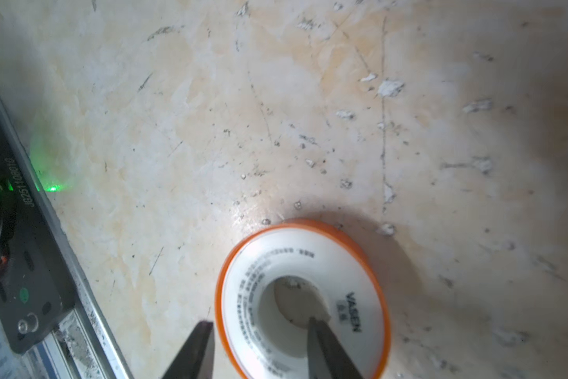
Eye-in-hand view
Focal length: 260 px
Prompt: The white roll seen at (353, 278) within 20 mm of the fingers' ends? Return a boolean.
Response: False

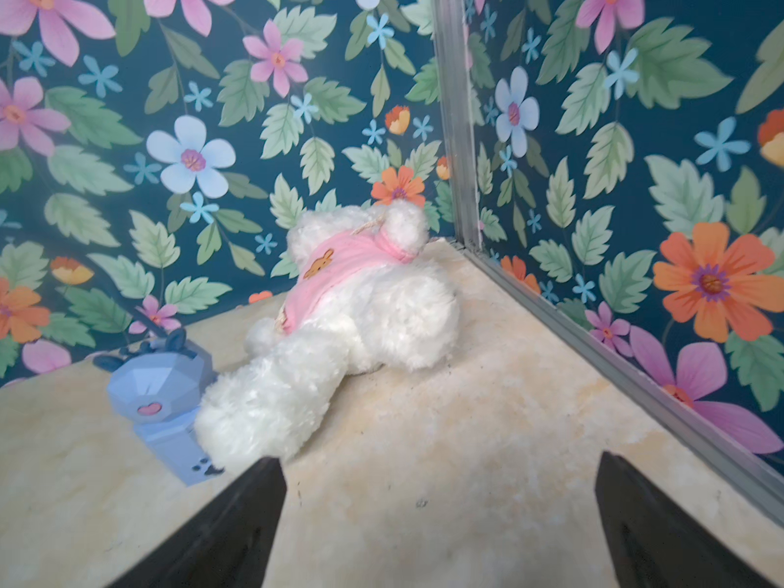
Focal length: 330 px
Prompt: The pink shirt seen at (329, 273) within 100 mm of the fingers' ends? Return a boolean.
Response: False

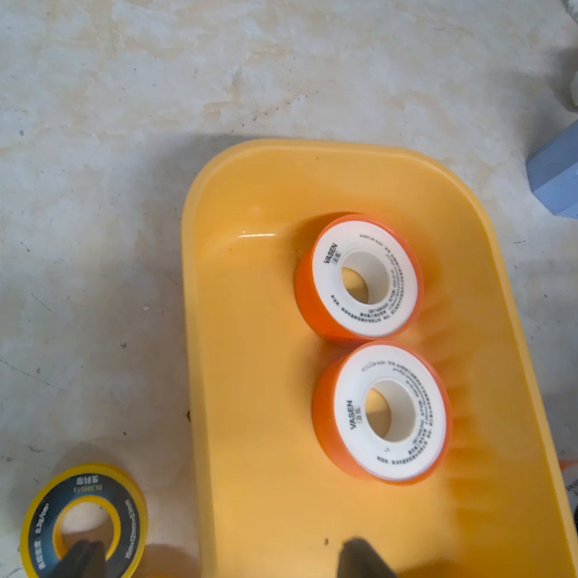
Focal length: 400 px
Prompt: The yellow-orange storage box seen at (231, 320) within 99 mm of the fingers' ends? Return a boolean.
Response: False

